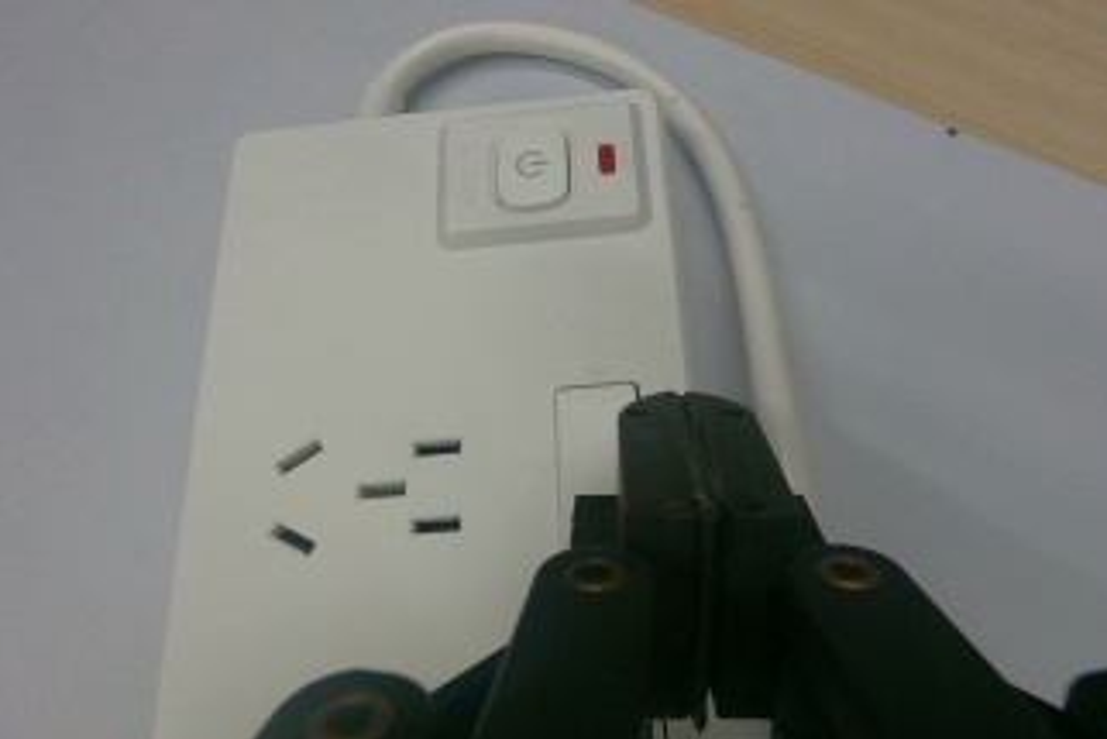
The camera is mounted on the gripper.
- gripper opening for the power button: 0.5 inches.
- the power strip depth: 5.2 inches.
